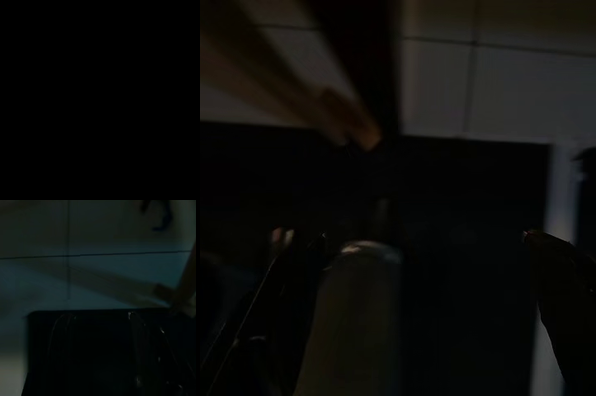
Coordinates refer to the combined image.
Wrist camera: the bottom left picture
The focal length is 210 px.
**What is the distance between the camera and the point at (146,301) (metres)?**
Approx. 0.643 m.

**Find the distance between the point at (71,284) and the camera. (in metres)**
Approx. 0.674 m.

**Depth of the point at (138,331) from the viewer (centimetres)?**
Approx. 9.9 cm.

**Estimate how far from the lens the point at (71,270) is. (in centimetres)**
Approx. 68.4 cm.

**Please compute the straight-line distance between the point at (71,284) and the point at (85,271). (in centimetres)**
Approx. 6.3 cm.

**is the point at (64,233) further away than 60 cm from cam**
Yes.

